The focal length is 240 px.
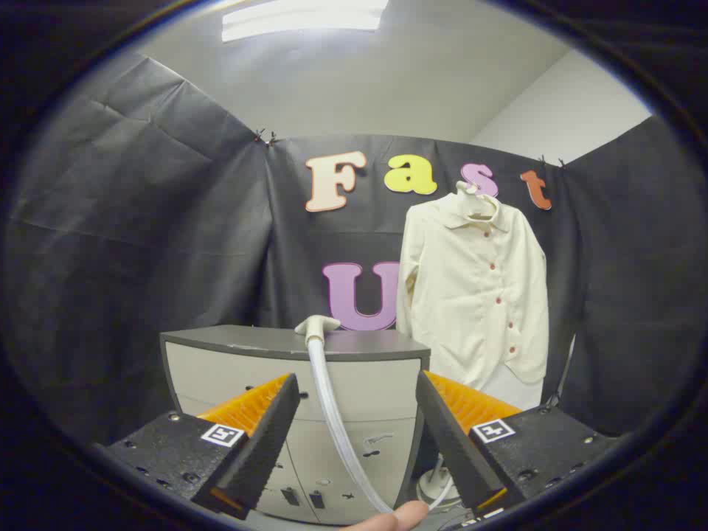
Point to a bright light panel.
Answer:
(305, 15)

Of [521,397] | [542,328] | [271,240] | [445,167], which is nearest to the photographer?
[521,397]

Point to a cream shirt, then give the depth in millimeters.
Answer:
[475, 287], 519 millimeters

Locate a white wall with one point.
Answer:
(563,110)

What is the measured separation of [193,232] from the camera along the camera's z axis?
24.11 inches

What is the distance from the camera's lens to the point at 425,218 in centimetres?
60.3

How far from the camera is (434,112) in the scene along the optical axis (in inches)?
74.82

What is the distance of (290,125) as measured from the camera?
1.952 m

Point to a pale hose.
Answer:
[335,420]

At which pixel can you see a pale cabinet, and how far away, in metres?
(239, 372), 0.335 metres

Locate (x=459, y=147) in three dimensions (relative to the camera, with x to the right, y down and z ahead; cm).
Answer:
(55.6, -73.4, 106.8)

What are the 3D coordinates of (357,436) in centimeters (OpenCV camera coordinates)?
(0.3, 34.1, 32.1)

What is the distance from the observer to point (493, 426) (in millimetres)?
62

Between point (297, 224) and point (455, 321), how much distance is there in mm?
699

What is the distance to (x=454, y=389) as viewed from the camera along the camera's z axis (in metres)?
0.112

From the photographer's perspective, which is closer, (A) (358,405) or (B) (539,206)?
(A) (358,405)

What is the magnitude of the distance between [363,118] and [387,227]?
1832mm

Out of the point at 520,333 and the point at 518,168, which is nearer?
the point at 520,333

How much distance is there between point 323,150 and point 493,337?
1.079m

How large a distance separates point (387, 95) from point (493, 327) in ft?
7.707

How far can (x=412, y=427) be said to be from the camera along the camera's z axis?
12.75 inches

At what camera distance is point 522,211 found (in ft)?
3.197
